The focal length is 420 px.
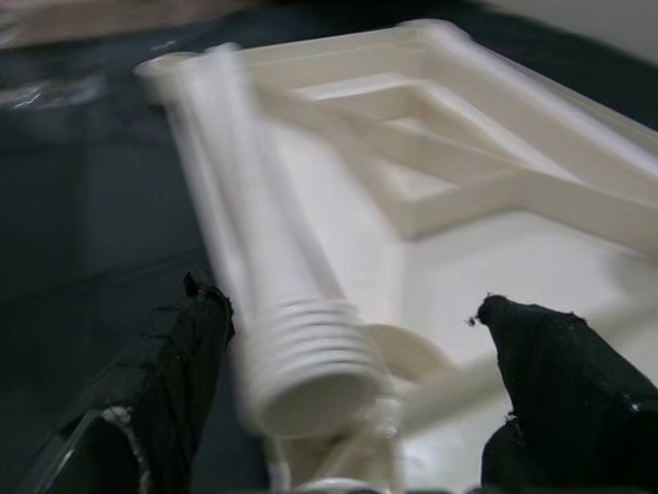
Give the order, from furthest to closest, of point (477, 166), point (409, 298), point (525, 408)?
point (477, 166)
point (409, 298)
point (525, 408)

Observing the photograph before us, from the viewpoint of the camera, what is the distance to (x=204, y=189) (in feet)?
0.983

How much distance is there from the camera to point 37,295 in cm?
26.7

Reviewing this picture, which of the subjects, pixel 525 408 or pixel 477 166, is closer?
pixel 525 408

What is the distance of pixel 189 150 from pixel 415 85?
0.224 meters

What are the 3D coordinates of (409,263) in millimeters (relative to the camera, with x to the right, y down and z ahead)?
(48, 11, 261)

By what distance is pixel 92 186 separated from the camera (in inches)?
13.81

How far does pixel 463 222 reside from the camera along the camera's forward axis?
0.946ft

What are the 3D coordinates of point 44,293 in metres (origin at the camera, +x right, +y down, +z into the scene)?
(-0.185, 0.030, 0.268)

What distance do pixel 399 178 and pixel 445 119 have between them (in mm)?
118

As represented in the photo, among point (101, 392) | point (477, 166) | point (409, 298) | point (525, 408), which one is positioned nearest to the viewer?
point (101, 392)

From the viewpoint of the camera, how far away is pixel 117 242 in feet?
0.984

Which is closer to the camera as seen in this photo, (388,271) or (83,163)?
(388,271)

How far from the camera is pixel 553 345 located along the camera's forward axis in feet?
0.253

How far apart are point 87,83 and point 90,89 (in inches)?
0.84

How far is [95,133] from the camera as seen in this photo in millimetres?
417

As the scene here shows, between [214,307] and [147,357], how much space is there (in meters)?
0.030

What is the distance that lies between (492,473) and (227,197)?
218 mm

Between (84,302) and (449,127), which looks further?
(449,127)

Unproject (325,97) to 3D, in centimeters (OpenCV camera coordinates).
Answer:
(-0.8, -15.7, 44.0)

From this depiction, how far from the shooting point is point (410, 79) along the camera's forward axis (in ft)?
1.553

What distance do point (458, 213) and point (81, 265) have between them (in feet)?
0.854

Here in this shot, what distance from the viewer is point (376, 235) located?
0.911ft
